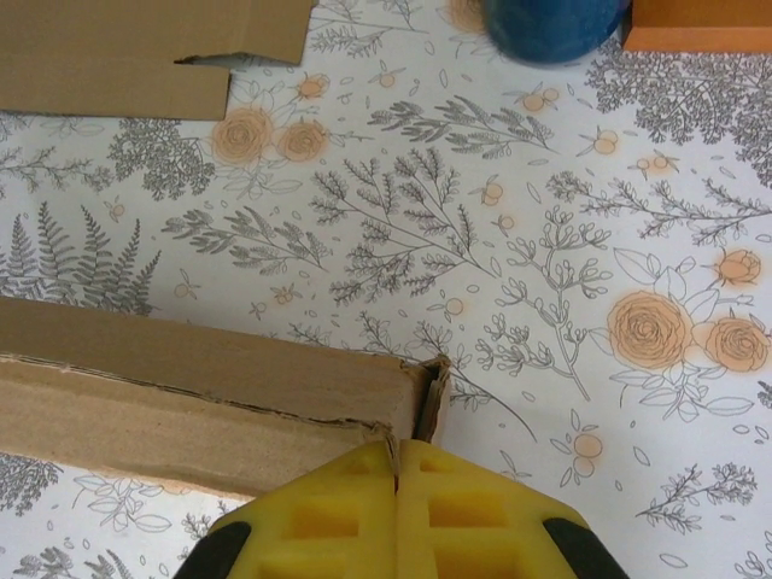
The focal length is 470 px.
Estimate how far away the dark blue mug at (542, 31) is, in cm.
25.8
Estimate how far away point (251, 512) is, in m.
0.067
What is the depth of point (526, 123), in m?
0.271
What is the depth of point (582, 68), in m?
0.274
